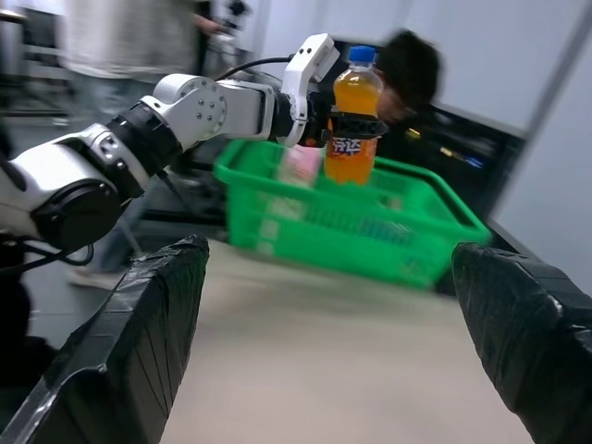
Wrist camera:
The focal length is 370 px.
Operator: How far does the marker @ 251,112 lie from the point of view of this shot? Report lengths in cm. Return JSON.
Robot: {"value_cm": null}
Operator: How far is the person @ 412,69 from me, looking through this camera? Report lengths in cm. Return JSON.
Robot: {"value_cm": 87.2}
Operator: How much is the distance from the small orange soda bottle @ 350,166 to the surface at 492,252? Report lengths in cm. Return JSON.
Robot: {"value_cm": 39.3}
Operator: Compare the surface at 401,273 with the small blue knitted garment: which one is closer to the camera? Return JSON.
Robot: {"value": null}
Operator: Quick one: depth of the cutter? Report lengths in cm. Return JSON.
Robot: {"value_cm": null}
